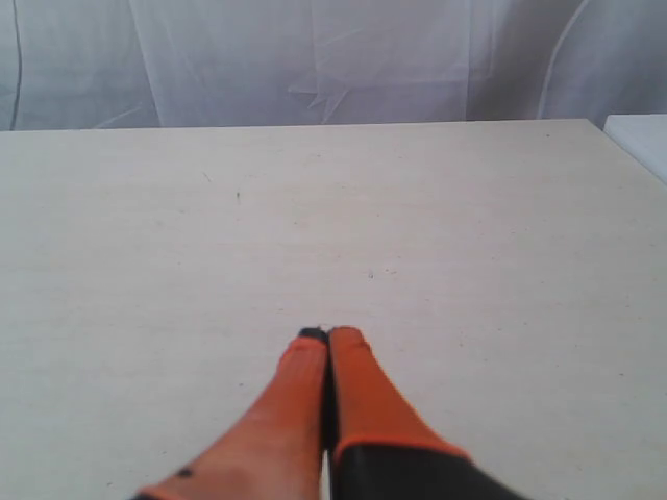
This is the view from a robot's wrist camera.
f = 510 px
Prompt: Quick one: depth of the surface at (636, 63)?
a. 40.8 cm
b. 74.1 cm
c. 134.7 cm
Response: b

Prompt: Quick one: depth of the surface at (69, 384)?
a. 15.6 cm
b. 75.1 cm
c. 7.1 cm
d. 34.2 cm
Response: d

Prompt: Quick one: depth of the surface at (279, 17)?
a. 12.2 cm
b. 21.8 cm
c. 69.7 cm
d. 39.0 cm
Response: c

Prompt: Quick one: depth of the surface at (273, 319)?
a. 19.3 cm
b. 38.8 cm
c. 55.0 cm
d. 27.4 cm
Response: b

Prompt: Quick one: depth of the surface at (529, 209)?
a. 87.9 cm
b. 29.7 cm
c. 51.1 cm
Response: c

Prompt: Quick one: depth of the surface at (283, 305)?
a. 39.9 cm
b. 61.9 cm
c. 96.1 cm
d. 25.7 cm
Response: a

